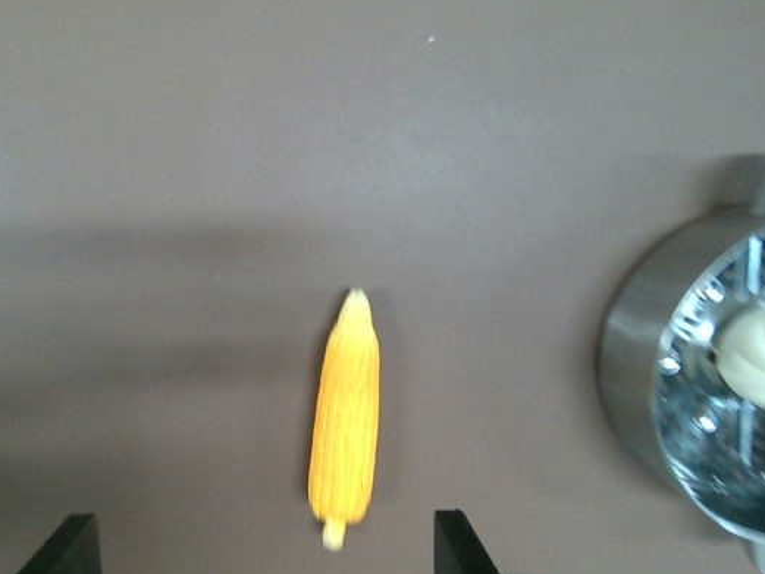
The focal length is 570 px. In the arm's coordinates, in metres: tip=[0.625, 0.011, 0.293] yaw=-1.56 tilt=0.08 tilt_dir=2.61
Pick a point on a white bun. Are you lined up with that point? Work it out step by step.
White bun: pixel (749, 355)
Spot straight below the gripper: (303, 323)
Error right in the picture ≈ 0.327 m
Error up in the picture ≈ -0.023 m
Picture right, in the arm's axes = (cos(yaw), sin(yaw)) = (cos(-1.56), sin(-1.56)) = (0.011, -1.000)
Picture up, in the arm's axes = (-sin(yaw), cos(yaw)) = (1.000, 0.011)
Move = error right * picture right + error up * picture up = 0.327 * (0.011, -1.000) + (-0.023) * (1.000, 0.011) = (-0.019, -0.327) m
New position = tip + move = (0.625, 0.011) + (-0.019, -0.327) = (0.606, -0.316) m
Length of the move = sqrt((-0.019)^2 + (-0.327)^2) = 0.328 m
Lined up (within 0.02 m)? 0.328 >= 0.02, so no
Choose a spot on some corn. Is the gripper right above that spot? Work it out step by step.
Corn: pixel (345, 420)
Spot straight below the gripper: (303, 323)
Error right in the picture ≈ 0.031 m
Error up in the picture ≈ -0.065 m
Picture right, in the arm's axes = (cos(yaw), sin(yaw)) = (cos(-1.56), sin(-1.56)) = (0.011, -1.000)
Picture up, in the arm's axes = (-sin(yaw), cos(yaw)) = (1.000, 0.011)
Move = error right * picture right + error up * picture up = 0.031 * (0.011, -1.000) + (-0.065) * (1.000, 0.011) = (-0.065, -0.032) m
New position = tip + move = (0.625, 0.011) + (-0.065, -0.032) = (0.560, -0.021) m
Length of the move = sqrt((-0.065)^2 + (-0.032)^2) = 0.072 m
Lined up (within 0.02 m)? 0.072 >= 0.02, so no
